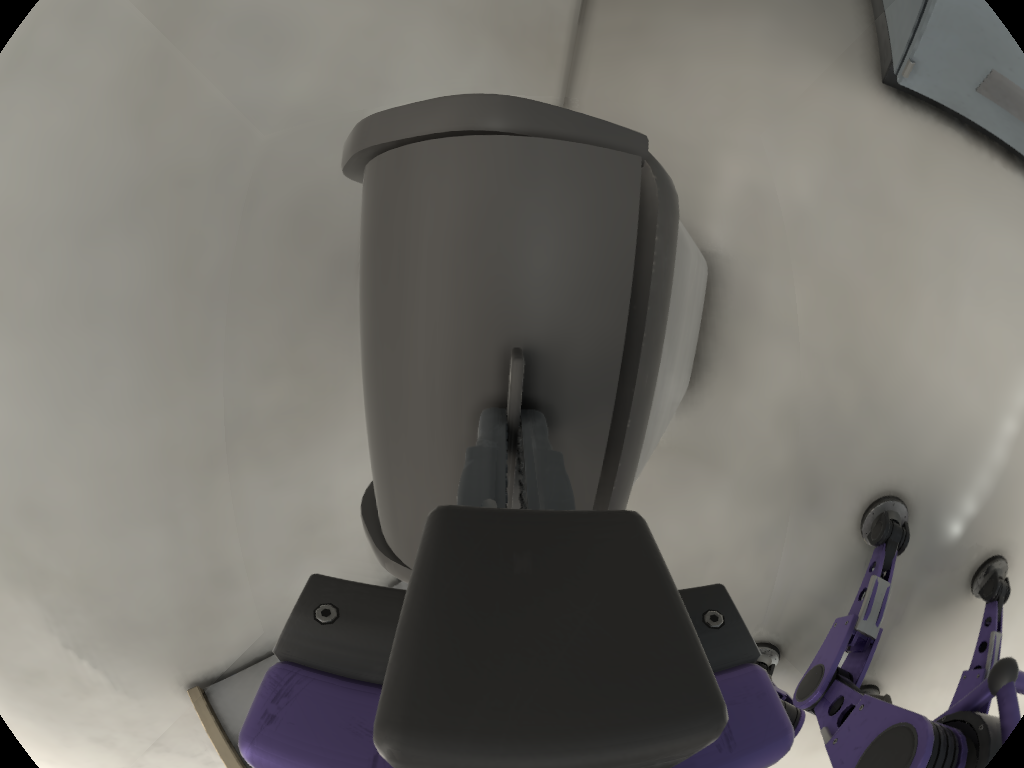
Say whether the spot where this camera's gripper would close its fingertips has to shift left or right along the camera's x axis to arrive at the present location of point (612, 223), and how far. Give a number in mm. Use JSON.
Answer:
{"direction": "right", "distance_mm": 44}

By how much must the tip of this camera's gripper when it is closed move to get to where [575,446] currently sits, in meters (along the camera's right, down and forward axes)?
(0.032, 0.012, 0.013)

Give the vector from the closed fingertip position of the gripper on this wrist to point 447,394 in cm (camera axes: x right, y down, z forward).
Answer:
(-3.0, -1.4, 0.3)

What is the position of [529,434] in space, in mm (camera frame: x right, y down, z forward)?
(7, 20, 141)

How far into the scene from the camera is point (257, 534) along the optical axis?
1.312 ft

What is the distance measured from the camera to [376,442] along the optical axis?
21.4cm

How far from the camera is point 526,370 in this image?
16.4 cm

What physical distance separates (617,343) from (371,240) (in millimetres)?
134

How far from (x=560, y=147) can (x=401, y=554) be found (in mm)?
262

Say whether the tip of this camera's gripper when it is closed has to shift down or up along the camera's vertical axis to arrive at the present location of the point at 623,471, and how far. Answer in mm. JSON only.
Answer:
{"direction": "down", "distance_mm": 37}

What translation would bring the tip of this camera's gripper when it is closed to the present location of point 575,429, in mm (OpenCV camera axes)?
(31, 3, 9)

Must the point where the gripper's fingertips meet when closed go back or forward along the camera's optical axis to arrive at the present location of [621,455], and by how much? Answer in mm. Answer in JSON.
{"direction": "forward", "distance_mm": 49}

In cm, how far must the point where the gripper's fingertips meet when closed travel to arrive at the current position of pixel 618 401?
7.6

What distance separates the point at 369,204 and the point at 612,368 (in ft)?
0.496

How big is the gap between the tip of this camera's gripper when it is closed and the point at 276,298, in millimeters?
325

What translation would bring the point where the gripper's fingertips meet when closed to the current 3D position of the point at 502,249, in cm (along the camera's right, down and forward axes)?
(-0.4, -7.5, -2.2)

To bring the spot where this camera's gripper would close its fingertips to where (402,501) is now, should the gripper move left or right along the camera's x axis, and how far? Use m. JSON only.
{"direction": "left", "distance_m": 0.067}

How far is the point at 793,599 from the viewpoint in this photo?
0.469 metres

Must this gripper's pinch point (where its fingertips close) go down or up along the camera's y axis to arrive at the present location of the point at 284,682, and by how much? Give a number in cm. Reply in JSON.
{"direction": "down", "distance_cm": 2.3}

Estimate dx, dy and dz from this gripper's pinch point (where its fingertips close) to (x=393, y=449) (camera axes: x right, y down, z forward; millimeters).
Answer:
(-67, 18, 32)
